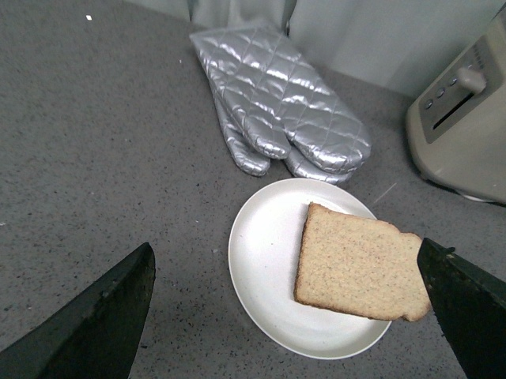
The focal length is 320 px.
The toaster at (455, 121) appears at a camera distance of 0.376m.
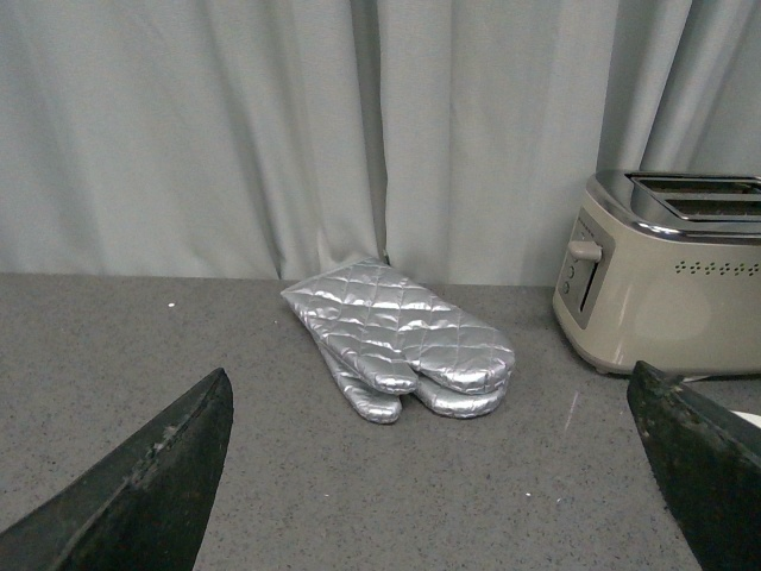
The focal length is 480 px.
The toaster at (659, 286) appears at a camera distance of 0.444m.
